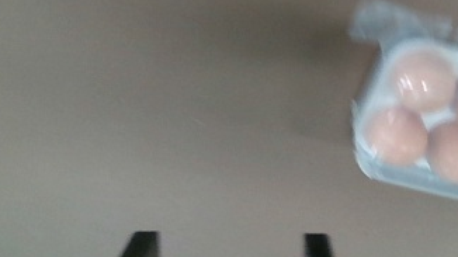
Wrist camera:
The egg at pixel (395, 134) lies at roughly 0.379m from the camera.
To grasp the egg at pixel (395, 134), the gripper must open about 0.045m.
